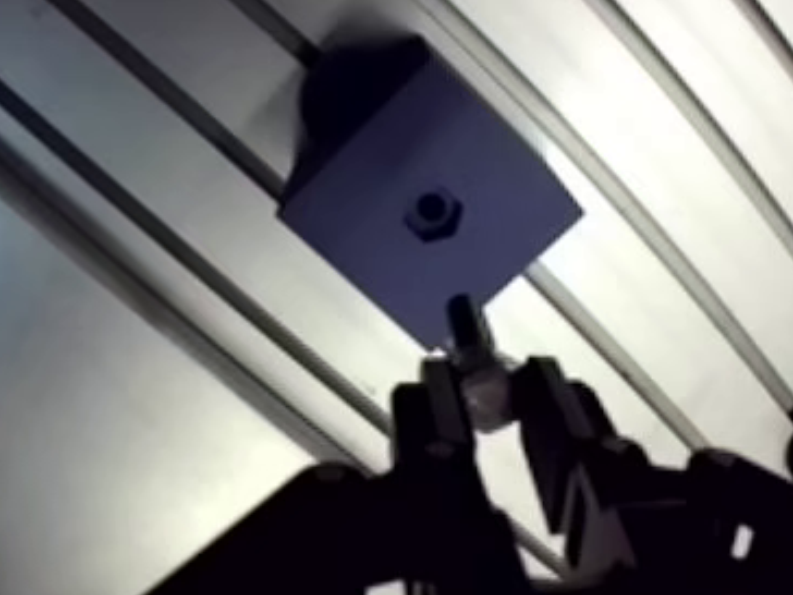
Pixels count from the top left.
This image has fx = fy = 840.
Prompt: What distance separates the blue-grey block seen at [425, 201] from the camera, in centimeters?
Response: The depth is 28.2 centimeters.

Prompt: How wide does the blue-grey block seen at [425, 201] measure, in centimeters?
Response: Looks like 7.4 centimeters.

